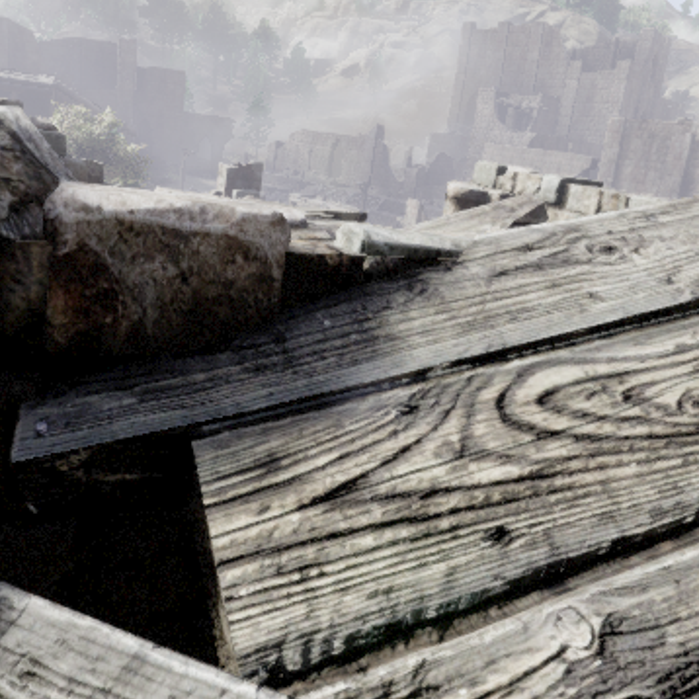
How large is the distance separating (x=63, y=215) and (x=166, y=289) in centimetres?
31

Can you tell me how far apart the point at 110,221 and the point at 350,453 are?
800 millimetres

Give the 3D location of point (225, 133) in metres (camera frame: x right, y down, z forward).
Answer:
(-14.67, -25.69, 70.94)

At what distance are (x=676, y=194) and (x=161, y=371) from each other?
41775 mm

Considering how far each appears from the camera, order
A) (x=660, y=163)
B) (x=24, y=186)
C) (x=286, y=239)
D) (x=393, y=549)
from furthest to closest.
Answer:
(x=660, y=163), (x=286, y=239), (x=24, y=186), (x=393, y=549)

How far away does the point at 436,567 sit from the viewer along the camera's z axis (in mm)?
1217

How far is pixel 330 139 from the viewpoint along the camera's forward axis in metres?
61.3

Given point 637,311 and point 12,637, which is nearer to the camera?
point 12,637

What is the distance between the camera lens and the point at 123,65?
56509 millimetres

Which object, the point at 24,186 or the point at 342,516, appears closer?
the point at 342,516

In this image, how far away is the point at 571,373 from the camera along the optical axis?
65.4 inches

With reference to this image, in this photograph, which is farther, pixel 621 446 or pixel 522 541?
pixel 621 446

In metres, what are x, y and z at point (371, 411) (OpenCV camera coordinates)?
(0.05, 0.14, 1.54)

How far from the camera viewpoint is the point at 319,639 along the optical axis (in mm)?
1110

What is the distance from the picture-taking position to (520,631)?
44.4 inches

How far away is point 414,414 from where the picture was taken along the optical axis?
1.53 metres

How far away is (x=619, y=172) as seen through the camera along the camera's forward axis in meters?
40.6

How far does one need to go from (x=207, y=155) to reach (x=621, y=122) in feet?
165

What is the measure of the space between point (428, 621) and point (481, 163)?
904cm

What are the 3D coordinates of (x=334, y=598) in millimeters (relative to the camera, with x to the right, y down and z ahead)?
(-26, 425, 1166)

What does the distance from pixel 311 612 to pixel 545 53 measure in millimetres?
74423

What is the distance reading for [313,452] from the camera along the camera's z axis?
4.70 ft

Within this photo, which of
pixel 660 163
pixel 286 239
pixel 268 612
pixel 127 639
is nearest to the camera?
pixel 127 639
